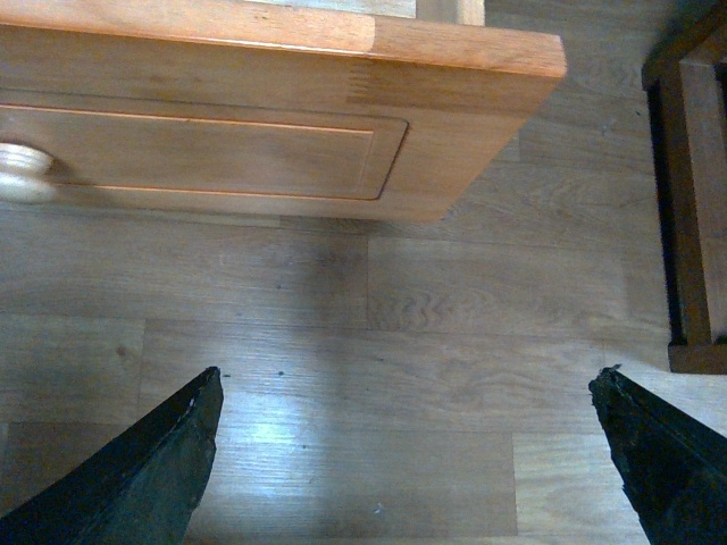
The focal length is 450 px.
[INFO] the spot at (208, 457) depth estimate (inches): 3.6
[INFO] the spot at (599, 33) observed depth (inches): 24.7
[INFO] real distance the spot at (208, 457) to the spot at (368, 147) (inches): 4.7
[INFO] camera-to-spot at (351, 260) distance (inches): 20.2
[INFO] depth at the spot at (368, 147) (inches): 6.6
[INFO] est. distance the spot at (83, 61) to the spot at (434, 208) (inches): 6.2
[INFO] est. distance the spot at (599, 33) to the spot at (351, 260) (inches): 19.1
